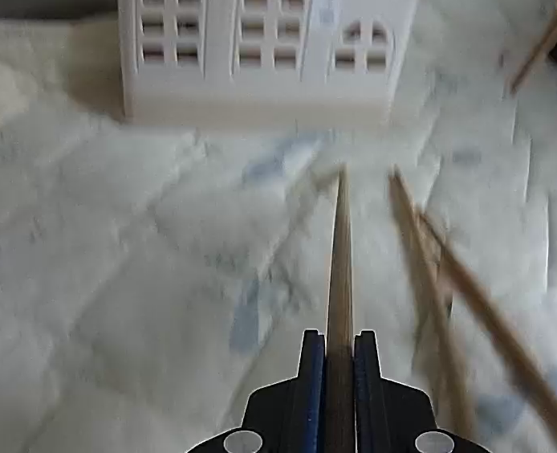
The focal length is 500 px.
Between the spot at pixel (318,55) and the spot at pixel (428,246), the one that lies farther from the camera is the spot at pixel (318,55).
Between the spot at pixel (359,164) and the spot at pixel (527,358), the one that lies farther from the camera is the spot at pixel (359,164).
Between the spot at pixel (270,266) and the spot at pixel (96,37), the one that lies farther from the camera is the spot at pixel (96,37).
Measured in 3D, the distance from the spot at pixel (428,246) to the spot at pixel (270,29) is 15.8 cm.
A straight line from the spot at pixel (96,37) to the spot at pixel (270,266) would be 21.7 cm long.
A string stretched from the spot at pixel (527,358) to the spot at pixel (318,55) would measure 21.5 cm.
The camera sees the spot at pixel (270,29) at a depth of 28.4 cm.
